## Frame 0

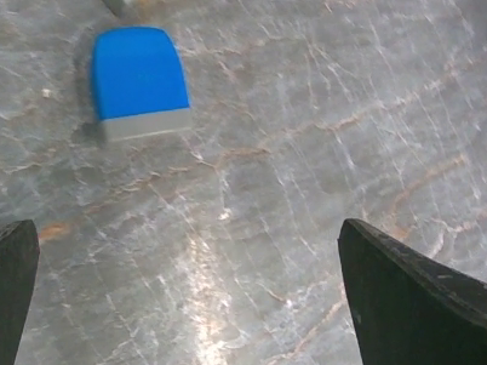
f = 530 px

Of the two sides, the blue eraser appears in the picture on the left.
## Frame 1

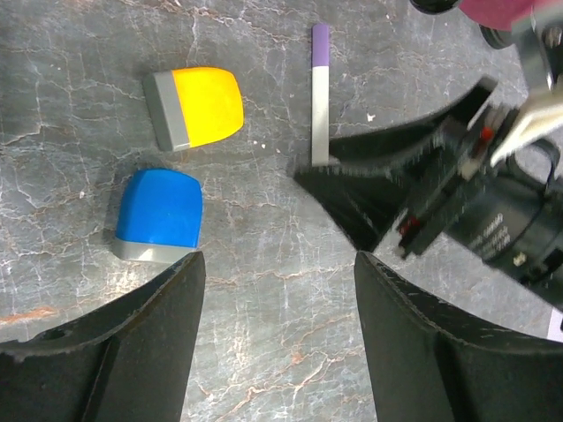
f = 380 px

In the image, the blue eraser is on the left.
